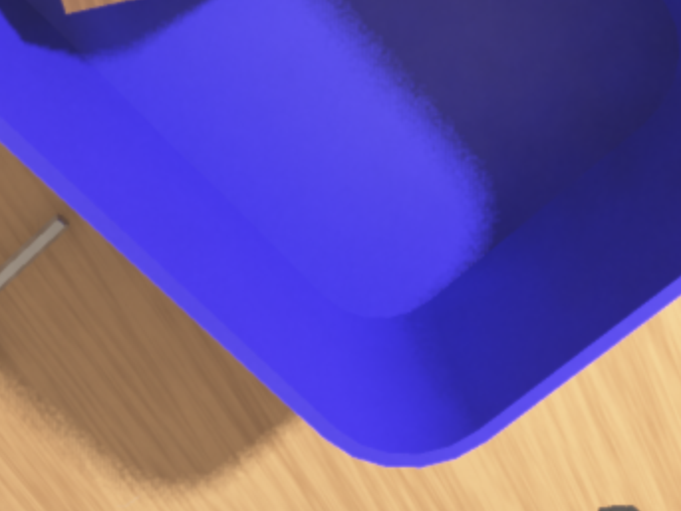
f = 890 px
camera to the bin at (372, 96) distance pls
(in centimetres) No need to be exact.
21 cm

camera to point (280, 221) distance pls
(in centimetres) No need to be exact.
22 cm

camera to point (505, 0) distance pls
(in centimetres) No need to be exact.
20 cm

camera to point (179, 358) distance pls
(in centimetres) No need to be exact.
23 cm

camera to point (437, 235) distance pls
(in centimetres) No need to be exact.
22 cm

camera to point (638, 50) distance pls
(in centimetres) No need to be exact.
21 cm

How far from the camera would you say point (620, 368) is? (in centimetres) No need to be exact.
24 cm

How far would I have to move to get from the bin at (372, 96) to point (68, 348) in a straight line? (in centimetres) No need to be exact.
10 cm

